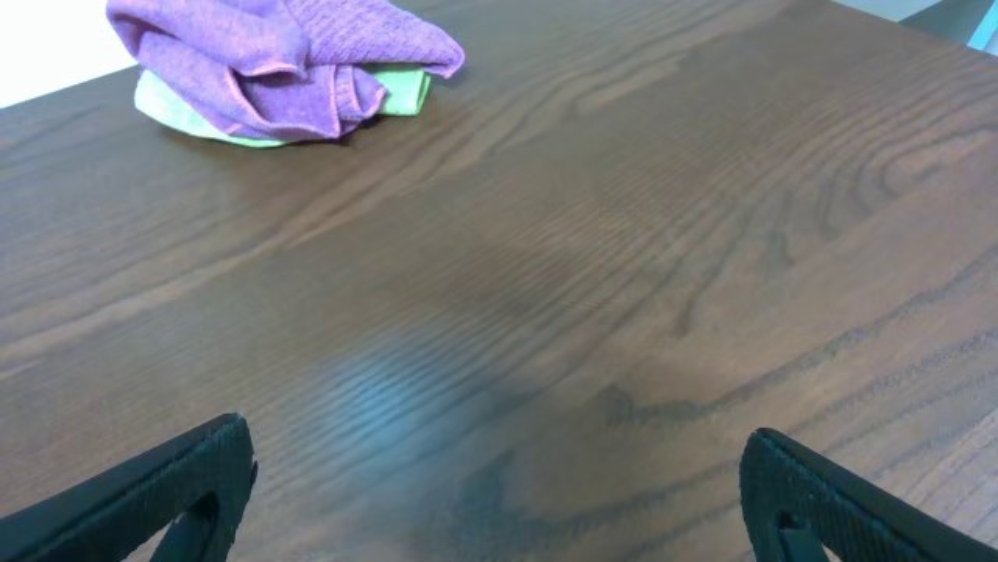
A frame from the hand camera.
Question: The purple cloth at [254, 56] — how far ahead of the fingertips along the approach axis (inches)? Tell me briefly.
Answer: 12.0 inches more.

Question: Must the jaws be moved left so they line up with the green cloth at [161, 103]? (yes/no)
Answer: Yes

Question: Find the gripper displacement, left-right and up-down in the camera view, that aligns it with the purple cloth at [254, 56]. (Unit: inches) Tell me briefly.
Answer: About 6.6 inches to the left and 2.6 inches up.

Question: how much up/down does the arm need to go, in the end effector's frame, to face the green cloth at [161, 103] straight on
(Unit: inches) Tell me briefly.
Answer: Looks like 1.3 inches up.

